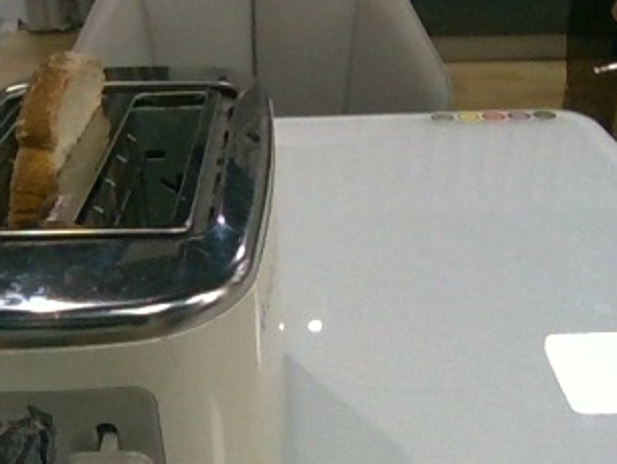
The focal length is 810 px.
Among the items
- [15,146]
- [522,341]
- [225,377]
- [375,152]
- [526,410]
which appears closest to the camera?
[225,377]

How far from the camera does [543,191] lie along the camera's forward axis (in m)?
0.732

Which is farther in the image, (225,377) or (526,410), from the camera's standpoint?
(526,410)

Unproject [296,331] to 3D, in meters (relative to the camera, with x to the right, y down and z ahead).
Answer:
(-0.009, 0.068, 0.551)

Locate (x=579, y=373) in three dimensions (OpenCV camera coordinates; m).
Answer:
(0.171, 0.090, 0.514)

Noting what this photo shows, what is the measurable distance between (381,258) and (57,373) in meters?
0.407

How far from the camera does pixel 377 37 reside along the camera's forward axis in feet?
3.282

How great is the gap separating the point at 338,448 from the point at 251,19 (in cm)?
71.2

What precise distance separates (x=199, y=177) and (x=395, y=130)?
1.775 ft

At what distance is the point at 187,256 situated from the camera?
272 mm

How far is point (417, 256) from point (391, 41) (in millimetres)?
435

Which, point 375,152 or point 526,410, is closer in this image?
point 526,410

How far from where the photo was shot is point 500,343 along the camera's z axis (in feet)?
1.778

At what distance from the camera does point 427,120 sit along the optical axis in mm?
867

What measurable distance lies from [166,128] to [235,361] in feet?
0.604

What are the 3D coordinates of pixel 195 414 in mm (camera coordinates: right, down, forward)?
(-38, 61, 270)

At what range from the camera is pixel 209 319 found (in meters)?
0.259

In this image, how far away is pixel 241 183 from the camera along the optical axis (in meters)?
0.323

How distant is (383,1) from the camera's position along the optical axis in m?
1.004

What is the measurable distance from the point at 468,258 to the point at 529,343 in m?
0.108

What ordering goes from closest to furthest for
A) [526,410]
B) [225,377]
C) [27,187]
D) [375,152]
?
[225,377] → [27,187] → [526,410] → [375,152]

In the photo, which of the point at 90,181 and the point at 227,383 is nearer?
the point at 227,383

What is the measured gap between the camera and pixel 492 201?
0.713 m
